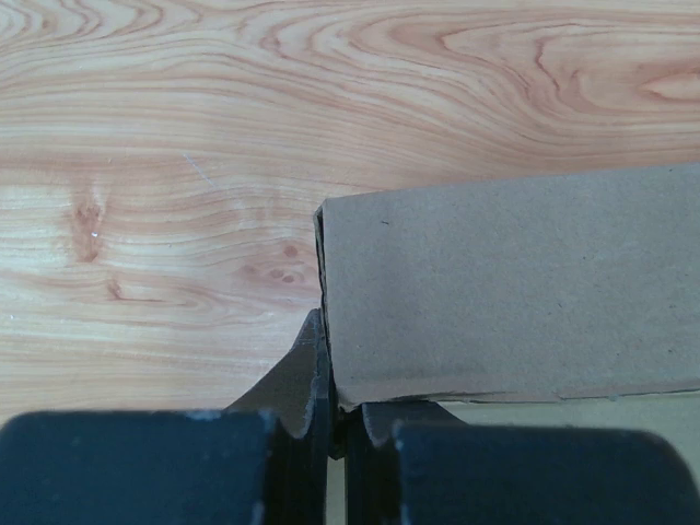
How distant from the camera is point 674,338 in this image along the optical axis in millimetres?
94

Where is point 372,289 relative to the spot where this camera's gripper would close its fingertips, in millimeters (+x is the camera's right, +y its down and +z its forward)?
(8, -13, -48)

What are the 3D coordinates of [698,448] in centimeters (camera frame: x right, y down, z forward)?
(12.8, 6.9, 17.3)

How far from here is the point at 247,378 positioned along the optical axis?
7.55 inches

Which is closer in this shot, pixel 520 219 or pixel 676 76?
pixel 520 219

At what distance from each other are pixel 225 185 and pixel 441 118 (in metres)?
0.095

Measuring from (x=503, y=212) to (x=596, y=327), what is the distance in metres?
0.030

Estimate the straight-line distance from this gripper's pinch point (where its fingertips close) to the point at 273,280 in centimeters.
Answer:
5.5

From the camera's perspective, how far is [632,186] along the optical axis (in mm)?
103

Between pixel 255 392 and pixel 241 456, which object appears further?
pixel 255 392

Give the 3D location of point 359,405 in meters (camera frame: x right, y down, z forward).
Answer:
(0.002, 0.024, 0.080)

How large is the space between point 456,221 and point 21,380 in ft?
0.657

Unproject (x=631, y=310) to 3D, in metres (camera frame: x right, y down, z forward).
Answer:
(0.057, 0.010, 0.096)

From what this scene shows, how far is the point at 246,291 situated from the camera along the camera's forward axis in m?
0.196

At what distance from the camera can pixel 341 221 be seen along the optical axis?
107 mm

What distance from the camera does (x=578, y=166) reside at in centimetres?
19.0

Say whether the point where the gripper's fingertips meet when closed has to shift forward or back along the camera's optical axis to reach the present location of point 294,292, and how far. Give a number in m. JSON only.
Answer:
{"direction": "forward", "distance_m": 0.045}

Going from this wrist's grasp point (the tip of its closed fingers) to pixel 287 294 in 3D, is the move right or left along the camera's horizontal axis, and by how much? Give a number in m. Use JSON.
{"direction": "left", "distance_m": 0.022}

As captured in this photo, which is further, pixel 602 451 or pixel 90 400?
pixel 90 400

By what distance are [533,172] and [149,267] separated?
16.4cm

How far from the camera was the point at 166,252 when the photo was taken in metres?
0.200

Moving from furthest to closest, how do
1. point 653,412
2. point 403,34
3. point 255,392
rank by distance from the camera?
point 403,34 > point 653,412 > point 255,392

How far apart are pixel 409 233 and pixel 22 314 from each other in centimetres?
18.7

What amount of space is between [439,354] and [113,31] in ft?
0.696

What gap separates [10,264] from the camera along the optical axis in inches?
8.09

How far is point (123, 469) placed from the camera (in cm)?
3.0

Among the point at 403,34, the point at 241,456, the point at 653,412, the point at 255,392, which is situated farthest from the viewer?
the point at 403,34
